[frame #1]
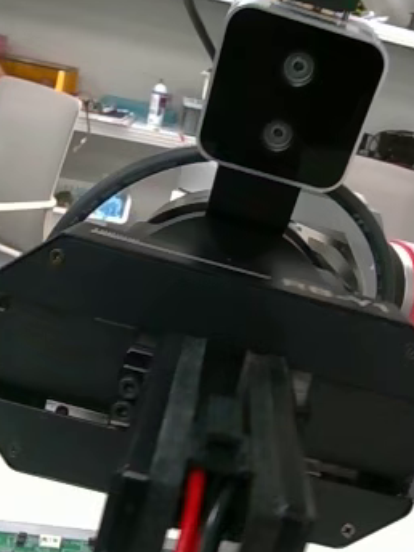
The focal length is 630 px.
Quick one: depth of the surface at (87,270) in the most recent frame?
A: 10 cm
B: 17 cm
B: 17 cm
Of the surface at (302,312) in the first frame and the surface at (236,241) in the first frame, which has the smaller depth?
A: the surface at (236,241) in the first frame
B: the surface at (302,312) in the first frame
B: the surface at (302,312) in the first frame
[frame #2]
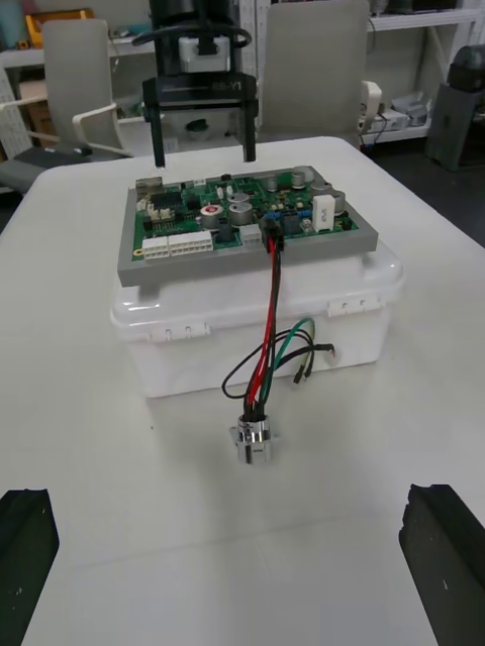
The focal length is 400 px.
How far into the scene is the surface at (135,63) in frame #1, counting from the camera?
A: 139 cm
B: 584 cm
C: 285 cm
C: 285 cm
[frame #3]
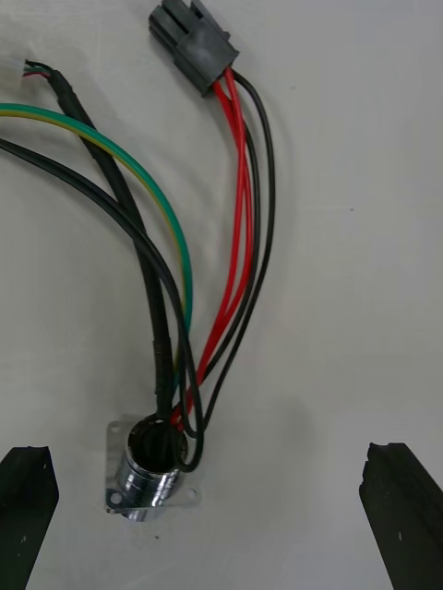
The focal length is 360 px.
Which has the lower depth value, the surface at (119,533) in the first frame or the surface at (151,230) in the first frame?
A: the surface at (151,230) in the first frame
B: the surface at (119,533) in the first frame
B: the surface at (119,533) in the first frame
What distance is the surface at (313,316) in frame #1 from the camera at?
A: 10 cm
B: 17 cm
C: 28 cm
B: 17 cm
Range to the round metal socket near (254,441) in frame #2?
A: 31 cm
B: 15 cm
A: 31 cm
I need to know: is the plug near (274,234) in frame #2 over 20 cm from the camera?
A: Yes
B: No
A: Yes
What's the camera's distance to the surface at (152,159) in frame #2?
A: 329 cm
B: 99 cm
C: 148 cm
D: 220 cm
B: 99 cm
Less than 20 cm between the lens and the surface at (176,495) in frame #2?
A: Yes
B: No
B: No
